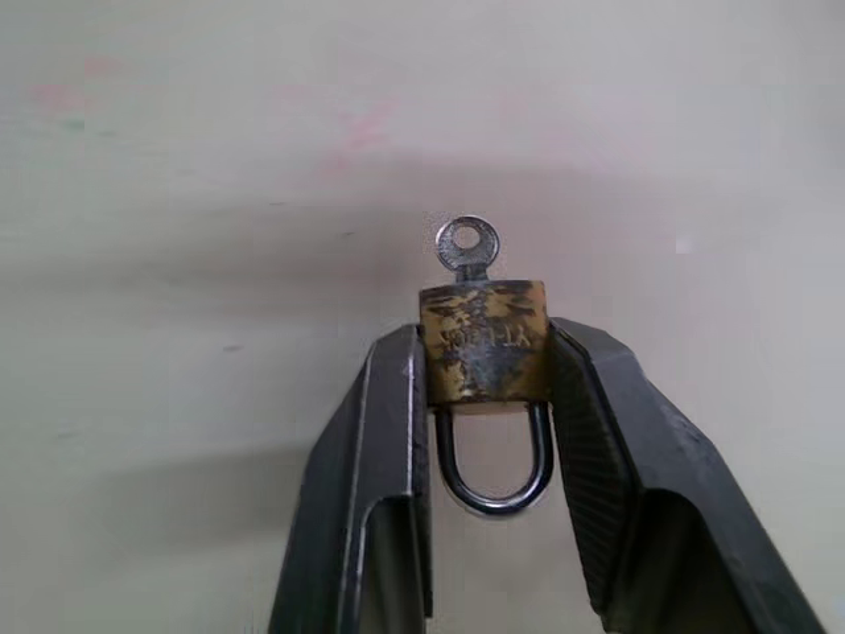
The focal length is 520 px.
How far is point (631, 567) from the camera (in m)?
0.064
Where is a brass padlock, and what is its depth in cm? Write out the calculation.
Position in the image: (485, 326)
Endpoints: (480, 217), (491, 514)
Apparent size = sqrt((491 - 480)^2 + (514 - 217)^2) = 297 px
Actual size ≈ 5.4 cm
Depth = focal length * actual size / apparent size = 520 * 5.4 / 297 = 9.5 cm
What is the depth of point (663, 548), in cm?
6.0
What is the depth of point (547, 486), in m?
0.087
